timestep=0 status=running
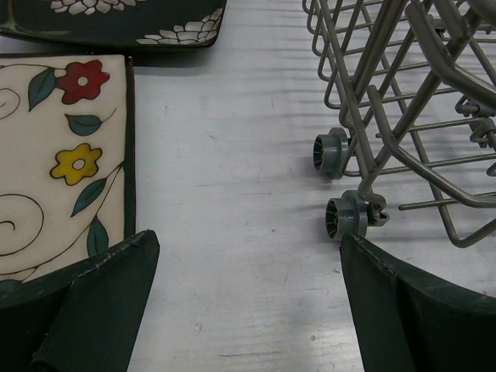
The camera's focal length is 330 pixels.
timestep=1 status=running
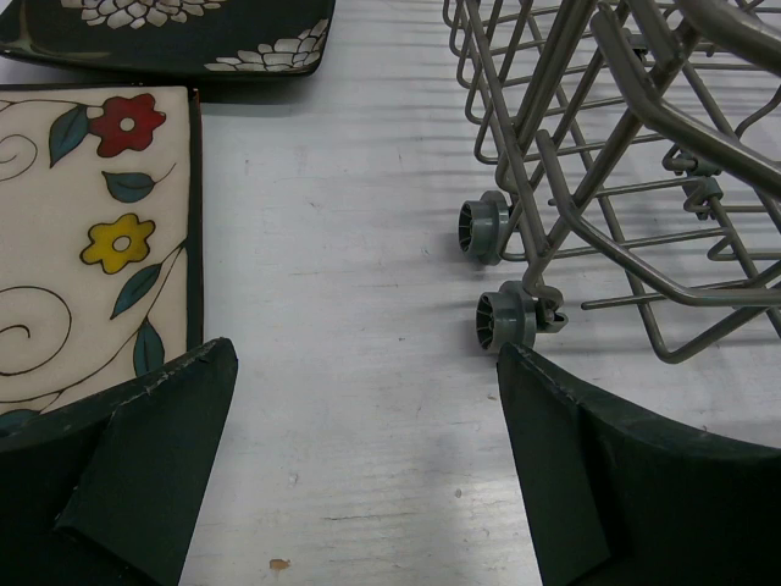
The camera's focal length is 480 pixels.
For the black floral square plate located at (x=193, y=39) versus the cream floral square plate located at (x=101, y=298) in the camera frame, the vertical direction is up.
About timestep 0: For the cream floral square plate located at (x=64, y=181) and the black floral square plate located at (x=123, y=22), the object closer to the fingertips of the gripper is the cream floral square plate.
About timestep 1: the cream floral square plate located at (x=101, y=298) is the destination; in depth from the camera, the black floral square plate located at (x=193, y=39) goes closer
